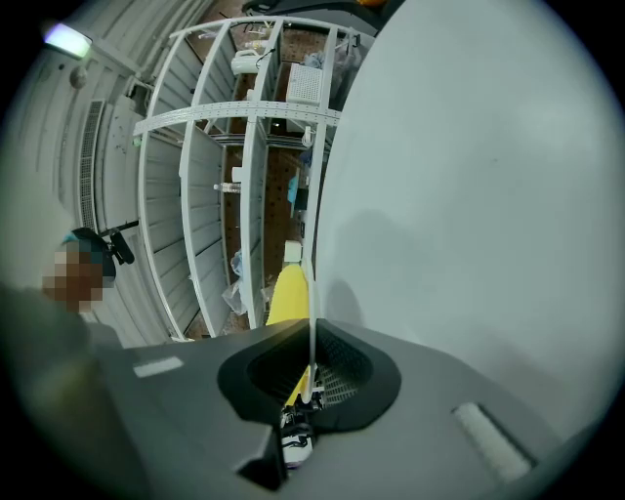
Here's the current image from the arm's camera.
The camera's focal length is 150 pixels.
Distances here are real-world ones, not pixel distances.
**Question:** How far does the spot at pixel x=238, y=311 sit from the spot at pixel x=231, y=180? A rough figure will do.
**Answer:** ~1.2 meters

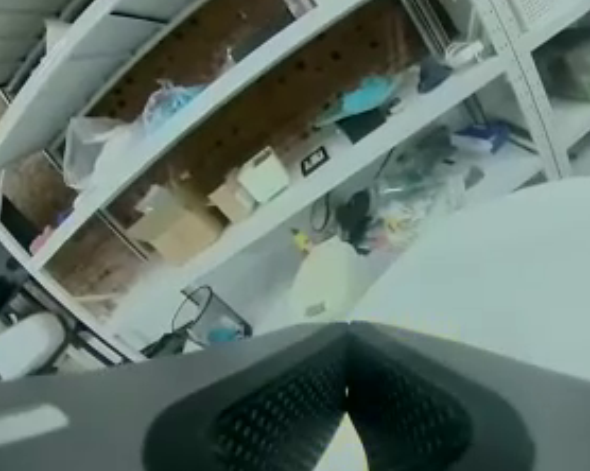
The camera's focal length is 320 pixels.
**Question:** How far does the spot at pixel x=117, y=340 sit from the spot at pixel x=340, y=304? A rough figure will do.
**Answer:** ~1.1 meters

